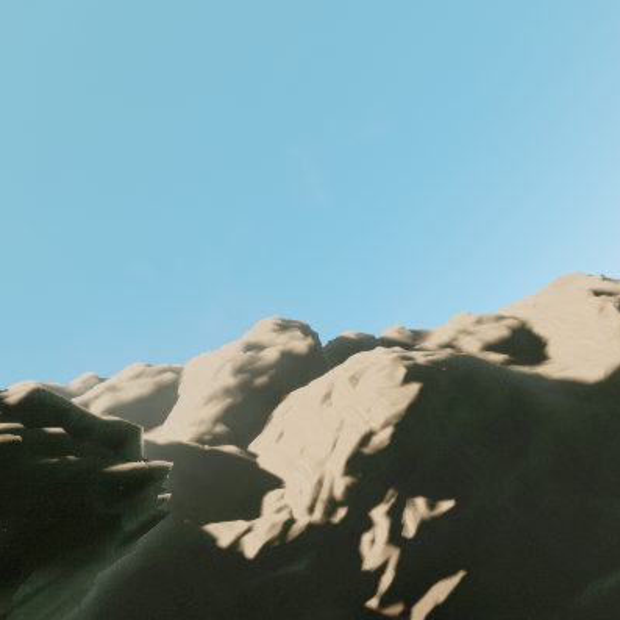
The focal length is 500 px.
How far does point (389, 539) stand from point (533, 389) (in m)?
32.1

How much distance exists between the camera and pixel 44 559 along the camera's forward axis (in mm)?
7585

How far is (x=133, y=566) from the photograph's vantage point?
49848mm

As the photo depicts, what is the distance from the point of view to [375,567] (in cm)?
4655

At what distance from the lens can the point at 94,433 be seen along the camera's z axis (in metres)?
13.7

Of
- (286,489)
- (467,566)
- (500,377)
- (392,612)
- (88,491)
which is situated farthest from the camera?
(500,377)

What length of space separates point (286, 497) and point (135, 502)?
47867mm

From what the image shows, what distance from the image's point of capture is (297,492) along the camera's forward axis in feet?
174

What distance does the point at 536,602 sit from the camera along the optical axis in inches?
1777

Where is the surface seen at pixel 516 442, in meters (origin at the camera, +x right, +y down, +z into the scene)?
(23.37, 15.20, 57.16)

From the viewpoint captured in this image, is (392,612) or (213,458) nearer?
(392,612)

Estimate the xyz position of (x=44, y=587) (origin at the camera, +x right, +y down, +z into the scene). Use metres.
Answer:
(-4.41, 4.62, 8.07)

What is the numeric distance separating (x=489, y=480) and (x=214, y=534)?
96.5ft

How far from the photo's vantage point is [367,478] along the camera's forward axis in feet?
170

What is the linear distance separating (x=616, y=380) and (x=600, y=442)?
547 inches

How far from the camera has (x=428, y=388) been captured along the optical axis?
58.8 meters

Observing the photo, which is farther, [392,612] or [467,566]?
[467,566]

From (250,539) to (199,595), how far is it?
6803mm

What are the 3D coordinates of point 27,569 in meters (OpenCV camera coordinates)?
(-4.33, 3.97, 7.45)

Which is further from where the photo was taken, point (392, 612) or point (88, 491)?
point (392, 612)

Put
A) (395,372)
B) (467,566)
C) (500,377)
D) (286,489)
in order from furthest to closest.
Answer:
(500,377)
(395,372)
(286,489)
(467,566)

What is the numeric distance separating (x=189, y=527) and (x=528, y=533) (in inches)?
1364

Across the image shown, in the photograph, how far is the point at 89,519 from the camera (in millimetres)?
8248
